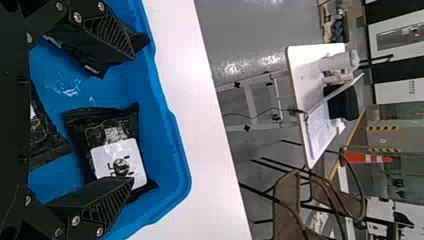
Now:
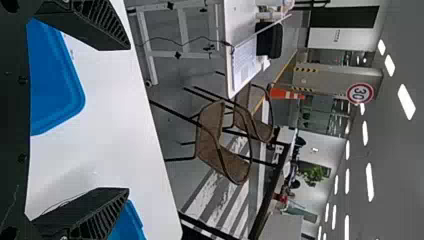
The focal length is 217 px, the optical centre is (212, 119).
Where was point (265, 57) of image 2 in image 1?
[339, 120]
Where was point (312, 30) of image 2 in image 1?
[377, 86]
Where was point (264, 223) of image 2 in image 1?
out of view
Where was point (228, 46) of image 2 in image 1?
[301, 113]
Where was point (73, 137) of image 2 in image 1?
[171, 223]
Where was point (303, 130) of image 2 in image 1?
[401, 202]
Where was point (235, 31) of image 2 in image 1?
[306, 98]
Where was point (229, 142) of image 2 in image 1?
[307, 219]
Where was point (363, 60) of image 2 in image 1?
out of view
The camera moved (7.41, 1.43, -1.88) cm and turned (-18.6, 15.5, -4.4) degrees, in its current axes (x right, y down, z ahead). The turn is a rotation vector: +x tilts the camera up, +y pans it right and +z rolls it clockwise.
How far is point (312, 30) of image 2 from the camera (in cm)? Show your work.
Same point in image 1: (377, 86)
Lens distortion: small
Corrected for the turn = (377, 86) rotated by (18.6, -15.5, 4.4) degrees = (313, 29)
Parallax in x = 313 - 312 = 1 px, too small to triangulate
Estimated depth: about 853.6 cm
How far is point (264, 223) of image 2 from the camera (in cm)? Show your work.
Same point in image 1: out of view, so can't triangulate
Estimated depth: about 151.1 cm
